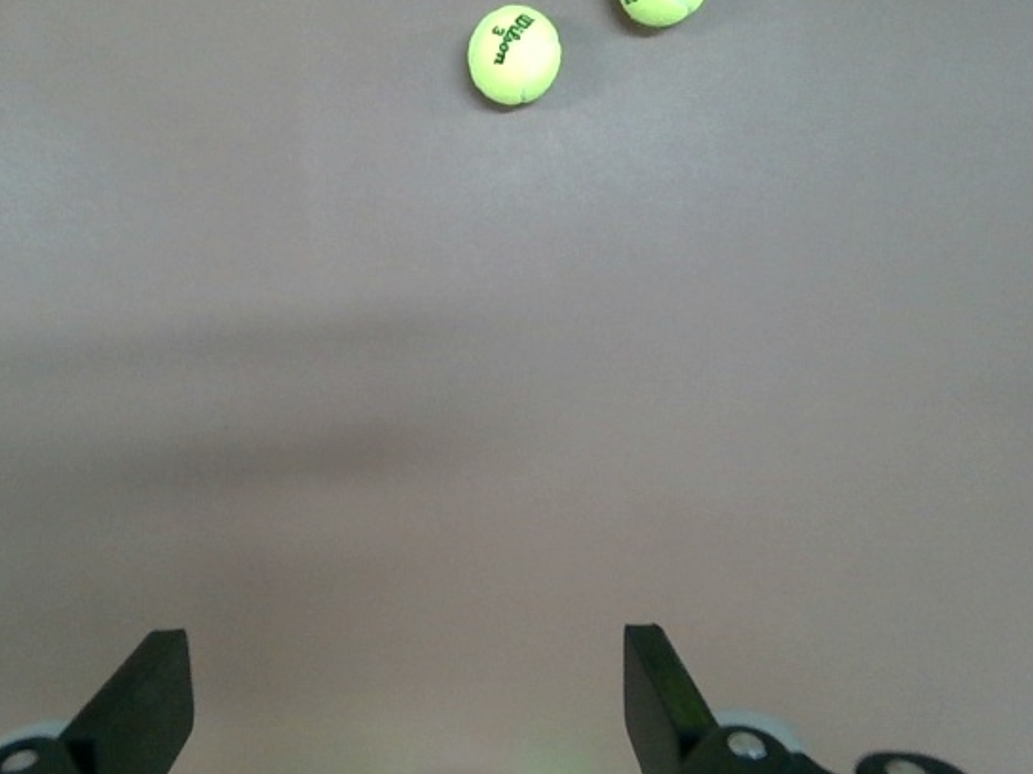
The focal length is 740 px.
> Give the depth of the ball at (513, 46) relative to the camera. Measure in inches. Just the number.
20.4
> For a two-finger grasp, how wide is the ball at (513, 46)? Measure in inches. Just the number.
2.6
